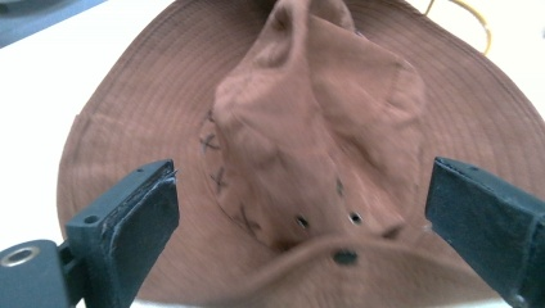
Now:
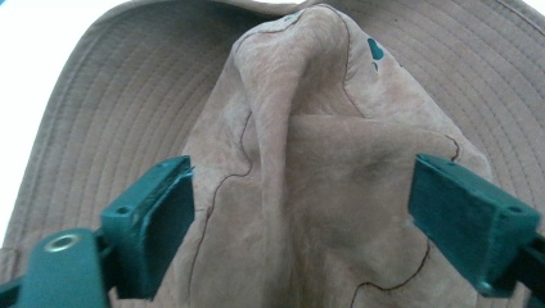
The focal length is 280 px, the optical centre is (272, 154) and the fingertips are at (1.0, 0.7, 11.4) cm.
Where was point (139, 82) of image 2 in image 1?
[195, 45]
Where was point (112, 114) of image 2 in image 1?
[171, 61]
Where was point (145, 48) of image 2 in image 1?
[207, 22]
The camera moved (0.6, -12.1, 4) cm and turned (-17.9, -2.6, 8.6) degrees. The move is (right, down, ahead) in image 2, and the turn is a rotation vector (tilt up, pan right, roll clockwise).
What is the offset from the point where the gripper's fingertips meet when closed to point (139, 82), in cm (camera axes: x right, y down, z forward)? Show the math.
Same point in image 1: (195, 45)
Lens distortion: small
Corrected for the turn = (195, 45) rotated by (17.9, 2.6, -8.6) degrees = (170, -56)
Parallax in y = -56 − 82 = -138 px
Pixels from centre = -56 − 154 = -210 px
Depth = (focal length × move down − pixels from centre × move ahead) / parallax = (280 × (-12.1) − (-210) × 4) / (-138) = (-3388 − (-840)) / (-138) = -2548 / (-138) = 18.5 cm
Right of the camera = (x − centre x) × depth / focal length = (139 − 272) × 18.5 / 280 = -8.8 cm
Down from the camera = (y − centre y) × depth / focal length = (82 − 154) × 18.5 / 280 = -4.8 cm
Offset = (right, down, depth) − fingertips = (-8.8, -4.8, 18.5) − (1.0, 0.7, 11.4) = (-9.8, -5.5, 7.1) cm
Would closing now pinch that exact spot? no
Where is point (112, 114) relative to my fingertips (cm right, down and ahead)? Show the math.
Same point in image 1: (171, 61)
Lens distortion: small
Corrected for the turn = (171, 61) rotated by (17.9, 2.6, -8.6) degrees = (148, -29)
Parallax in y = -29 − 114 = -143 px
Pixels from centre = -29 − 154 = -183 px
Depth = (focal length × move down − pixels from centre × move ahead) / parallax = (280 × (-12.1) − (-183) × 4) / (-143) = (-3388 − (-732)) / (-143) = -2656 / (-143) = 18.6 cm
Right of the camera = (x − centre x) × depth / focal length = (112 − 272) × 18.6 / 280 = -10.6 cm
Down from the camera = (y − centre y) × depth / focal length = (114 − 154) × 18.6 / 280 = -2.7 cm
Offset = (right, down, depth) − fingertips = (-10.6, -2.7, 18.6) − (1.0, 0.7, 11.4) = (-11.6, -3.4, 7.2) cm
Would closing now pinch that exact spot? no
